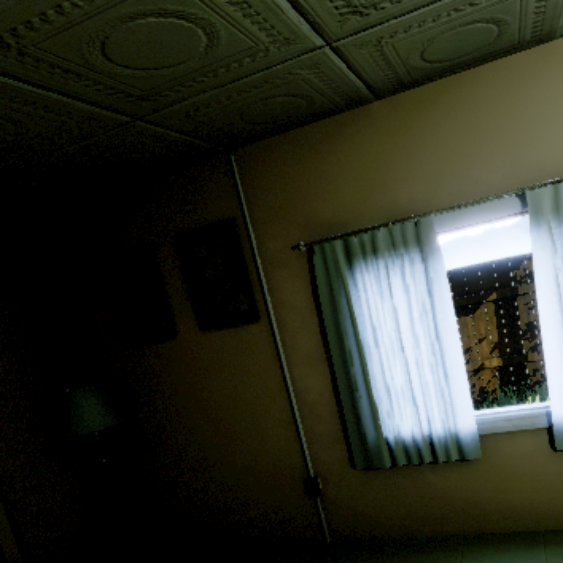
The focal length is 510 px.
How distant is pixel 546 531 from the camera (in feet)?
9.31

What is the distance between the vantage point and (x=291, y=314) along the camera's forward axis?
11.4 feet

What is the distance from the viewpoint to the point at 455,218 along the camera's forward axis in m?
2.99

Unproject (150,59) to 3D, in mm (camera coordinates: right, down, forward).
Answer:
(-469, -803, 2175)

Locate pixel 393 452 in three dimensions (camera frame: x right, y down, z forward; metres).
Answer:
(0.75, 1.14, 3.18)

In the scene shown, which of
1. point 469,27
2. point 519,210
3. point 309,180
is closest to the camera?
point 469,27

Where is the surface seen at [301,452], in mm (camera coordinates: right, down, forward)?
(147, 1242, 3532)

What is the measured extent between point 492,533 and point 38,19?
3415mm

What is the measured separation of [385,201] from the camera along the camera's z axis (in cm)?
317

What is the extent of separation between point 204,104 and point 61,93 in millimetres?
646

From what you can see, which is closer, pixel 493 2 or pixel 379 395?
pixel 493 2

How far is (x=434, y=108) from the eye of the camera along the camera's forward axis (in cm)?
302

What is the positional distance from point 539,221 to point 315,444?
204 cm

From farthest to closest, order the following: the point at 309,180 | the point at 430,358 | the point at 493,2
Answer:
the point at 309,180 → the point at 430,358 → the point at 493,2

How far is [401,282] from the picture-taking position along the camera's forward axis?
3.11 metres

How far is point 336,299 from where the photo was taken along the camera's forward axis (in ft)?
10.8

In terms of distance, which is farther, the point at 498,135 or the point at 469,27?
the point at 498,135

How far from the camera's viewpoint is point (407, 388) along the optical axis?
3110mm

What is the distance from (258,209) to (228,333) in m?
0.88

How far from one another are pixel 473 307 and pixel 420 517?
4898 millimetres

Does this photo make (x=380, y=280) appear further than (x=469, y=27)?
Yes

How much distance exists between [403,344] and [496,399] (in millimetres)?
5224

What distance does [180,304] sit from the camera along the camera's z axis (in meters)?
3.84
